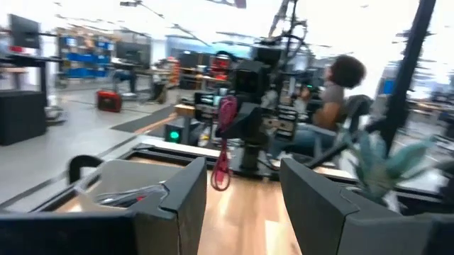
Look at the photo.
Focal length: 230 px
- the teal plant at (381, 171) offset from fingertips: Right 11.2 in, down 6.7 in, forward 11.3 in.
